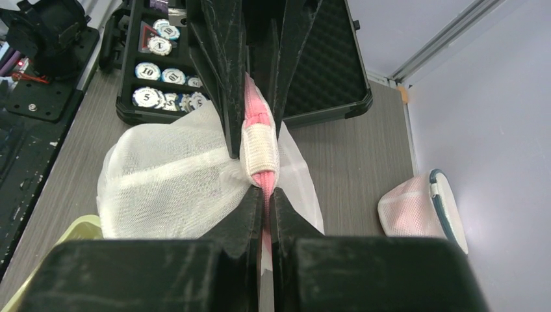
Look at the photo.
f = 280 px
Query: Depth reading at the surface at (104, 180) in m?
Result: 0.193 m.
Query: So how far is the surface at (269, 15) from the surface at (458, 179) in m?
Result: 0.613 m.
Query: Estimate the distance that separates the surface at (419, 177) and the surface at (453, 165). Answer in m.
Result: 0.125 m.
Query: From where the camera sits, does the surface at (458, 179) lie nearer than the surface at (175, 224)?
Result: No.
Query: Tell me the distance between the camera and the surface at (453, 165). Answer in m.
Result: 0.616 m.
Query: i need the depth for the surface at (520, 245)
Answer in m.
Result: 0.468 m.
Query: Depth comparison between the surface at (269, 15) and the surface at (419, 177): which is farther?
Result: The surface at (419, 177).
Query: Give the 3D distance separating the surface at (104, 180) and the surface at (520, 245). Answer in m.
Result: 0.613 m.
